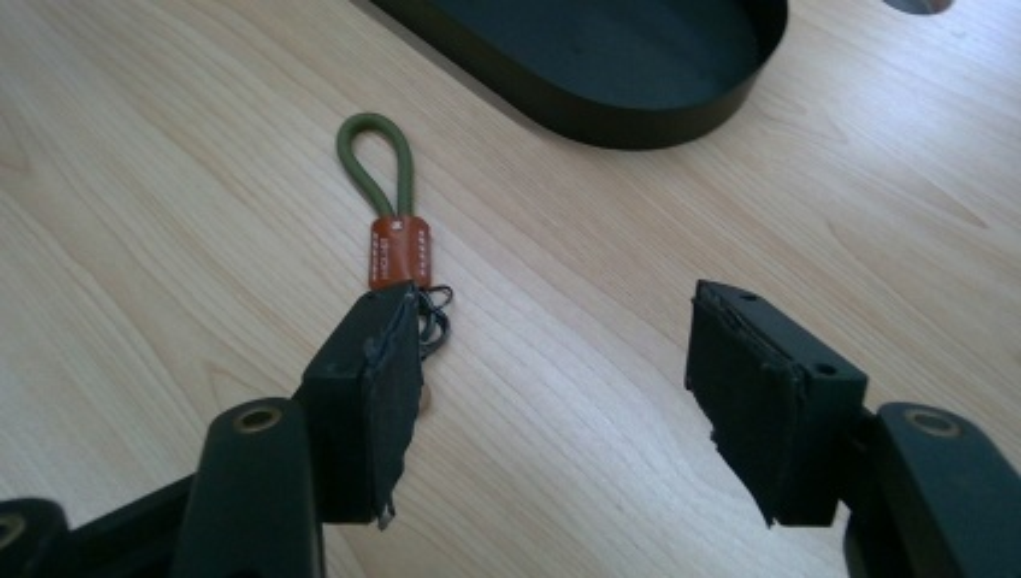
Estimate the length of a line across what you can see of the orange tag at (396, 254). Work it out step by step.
Actual size: about 2.4 cm
Endpoints: (372, 254), (429, 254)
Size in pixels = 429 - 372 = 57 px
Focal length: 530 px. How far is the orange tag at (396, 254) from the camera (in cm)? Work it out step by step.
Depth = focal length * actual size / size in pixels = 530 * 2.4 / 57 = 22.3 cm
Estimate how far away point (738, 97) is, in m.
0.249
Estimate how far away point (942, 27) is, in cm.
29.6
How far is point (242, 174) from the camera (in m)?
0.247
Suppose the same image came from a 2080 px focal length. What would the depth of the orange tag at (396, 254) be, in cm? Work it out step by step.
Depth = focal length * actual size / size in pixels = 2080 * 2.4 / 57 = 87.6 cm
